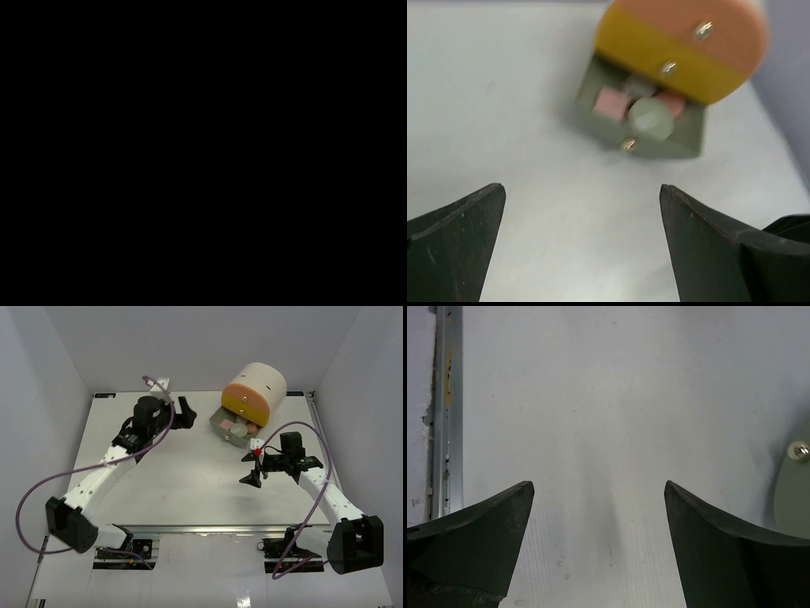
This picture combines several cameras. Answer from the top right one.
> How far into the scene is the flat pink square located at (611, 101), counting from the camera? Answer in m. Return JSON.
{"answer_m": 0.468}
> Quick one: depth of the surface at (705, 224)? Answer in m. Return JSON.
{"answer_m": 0.092}
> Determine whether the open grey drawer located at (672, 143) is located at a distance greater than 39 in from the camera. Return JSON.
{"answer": false}
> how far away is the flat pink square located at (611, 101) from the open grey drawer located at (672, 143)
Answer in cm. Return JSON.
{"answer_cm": 12.0}
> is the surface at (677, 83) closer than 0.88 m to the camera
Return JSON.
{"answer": true}
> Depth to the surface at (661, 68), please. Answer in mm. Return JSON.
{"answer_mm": 425}
